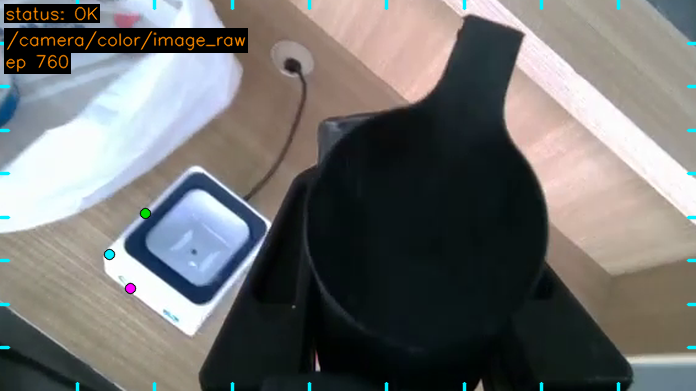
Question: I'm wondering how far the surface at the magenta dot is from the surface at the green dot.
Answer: 6.7 cm.

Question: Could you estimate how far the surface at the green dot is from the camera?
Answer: 34.8 cm.

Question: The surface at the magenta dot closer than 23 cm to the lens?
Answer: No.

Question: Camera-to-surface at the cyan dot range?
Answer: 33.7 cm.

